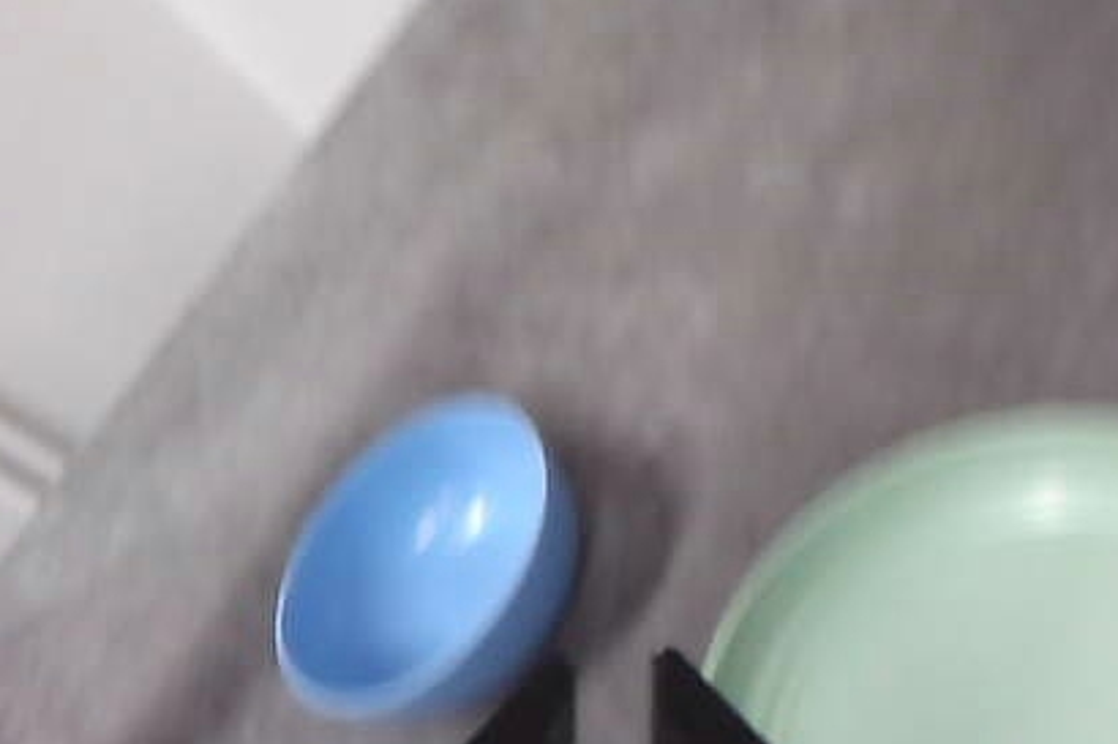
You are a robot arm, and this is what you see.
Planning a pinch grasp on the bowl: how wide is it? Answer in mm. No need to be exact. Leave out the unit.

132

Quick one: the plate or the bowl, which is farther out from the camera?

bowl

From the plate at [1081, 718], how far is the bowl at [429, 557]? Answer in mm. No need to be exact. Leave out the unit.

286

